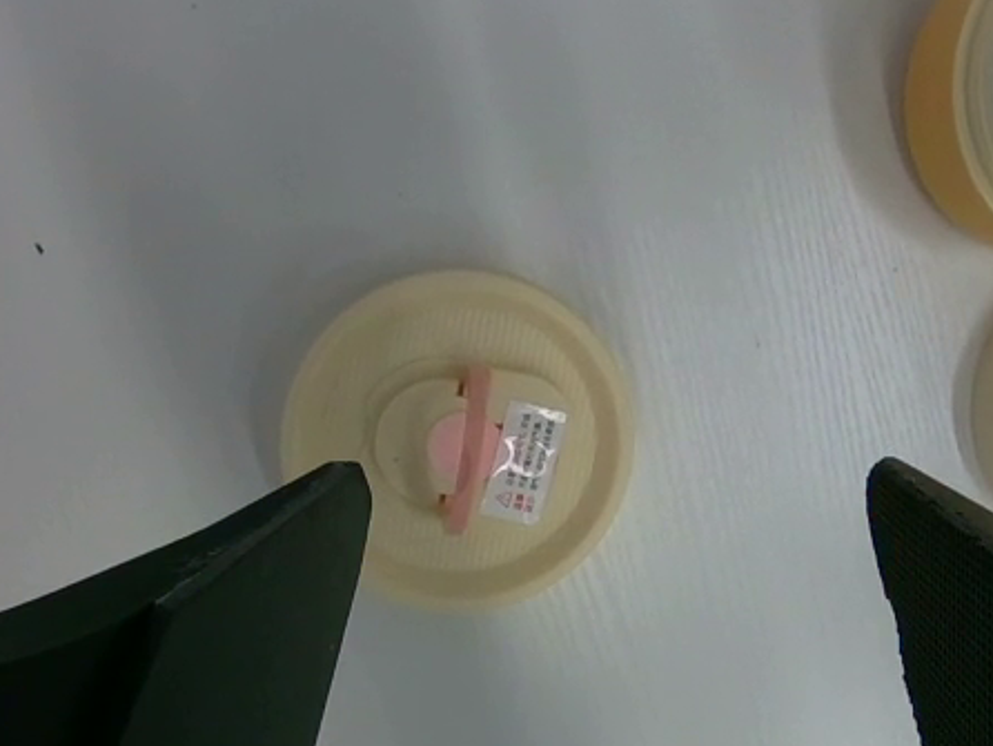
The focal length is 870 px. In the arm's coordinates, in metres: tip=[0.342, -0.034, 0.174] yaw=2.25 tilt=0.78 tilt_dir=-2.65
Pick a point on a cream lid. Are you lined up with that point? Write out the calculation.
Cream lid: at (406, 444)
Going straight down, the gripper lands at: (540, 386)
Offset right in the picture ≈ -0.044 m
Offset up in the picture ≈ -0.017 m
Picture right, in the arm's axes = (cos(yaw), sin(yaw)) = (cos(2.25), sin(2.25)) = (-0.628, 0.778)
Picture up, in the arm's axes = (-sin(yaw), cos(yaw)) = (-0.778, -0.628)
Move = offset right × picture right + offset up × picture up = -0.044 × (-0.628, 0.778) + (-0.017) × (-0.778, -0.628) = (0.041, -0.024) m
New position = tip + move = (0.342, -0.034) + (0.041, -0.024) = (0.383, -0.058) m
Length of the move = √(0.041² + (-0.024)²) = 0.048 m
Lined up (within 0.02 m)? 0.048 ≥ 0.02, so no
